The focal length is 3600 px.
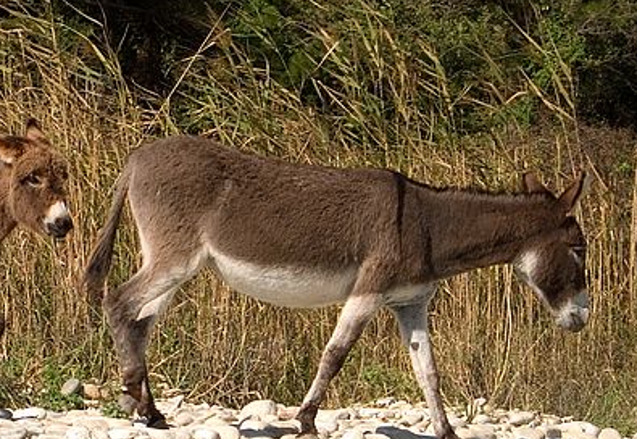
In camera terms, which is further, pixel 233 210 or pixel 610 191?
pixel 610 191

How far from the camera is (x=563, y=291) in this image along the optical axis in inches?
785

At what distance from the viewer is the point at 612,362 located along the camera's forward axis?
24463mm

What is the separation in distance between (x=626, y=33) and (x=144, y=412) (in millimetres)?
36463

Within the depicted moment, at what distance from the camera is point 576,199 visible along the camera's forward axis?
1988 centimetres

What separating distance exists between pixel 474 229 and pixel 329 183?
0.93 metres

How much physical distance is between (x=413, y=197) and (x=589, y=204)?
6603 mm

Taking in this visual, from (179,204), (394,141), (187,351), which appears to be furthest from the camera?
(394,141)

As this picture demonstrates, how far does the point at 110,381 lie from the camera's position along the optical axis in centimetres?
2174

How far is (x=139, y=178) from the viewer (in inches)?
728

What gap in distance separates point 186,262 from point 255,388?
4.15 meters

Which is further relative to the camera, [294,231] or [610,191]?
[610,191]

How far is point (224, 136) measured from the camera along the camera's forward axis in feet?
84.9

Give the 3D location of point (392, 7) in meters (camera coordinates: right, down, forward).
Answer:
(0.66, -1.89, 32.09)

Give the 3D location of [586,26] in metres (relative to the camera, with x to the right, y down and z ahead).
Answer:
(3.92, -2.82, 52.88)

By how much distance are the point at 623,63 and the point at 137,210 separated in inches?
1546

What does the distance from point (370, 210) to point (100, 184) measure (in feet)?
18.1

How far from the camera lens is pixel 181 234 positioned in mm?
18300

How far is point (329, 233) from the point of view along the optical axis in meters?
18.4

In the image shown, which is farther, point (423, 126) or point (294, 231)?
point (423, 126)

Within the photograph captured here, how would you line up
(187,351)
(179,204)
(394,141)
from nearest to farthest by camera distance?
(179,204) < (187,351) < (394,141)

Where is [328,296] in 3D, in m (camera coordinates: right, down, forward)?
(0.05, 0.39, 18.53)

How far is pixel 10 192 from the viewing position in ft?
60.1
